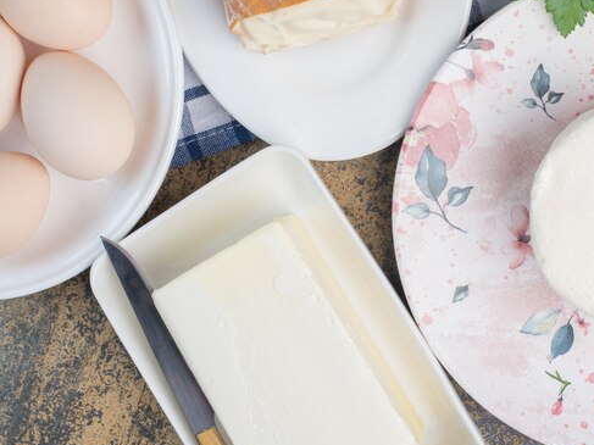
Verify: width of the white egg seen at (76, 116) > 8 cm? Return a boolean. False
For this image, determine the depth of the white egg seen at (76, 116). Approx. 44.4 cm.
